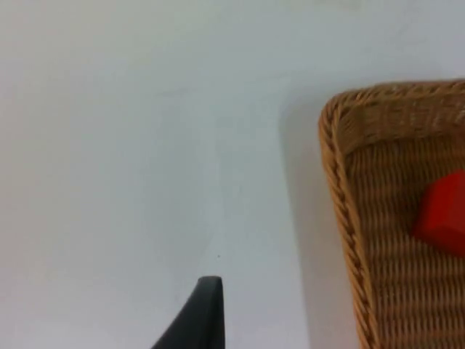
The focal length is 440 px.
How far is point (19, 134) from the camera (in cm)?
39.1
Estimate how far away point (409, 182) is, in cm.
41.1
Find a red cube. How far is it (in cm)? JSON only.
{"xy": [439, 225], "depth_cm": 35.7}
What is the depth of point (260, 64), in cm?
44.3
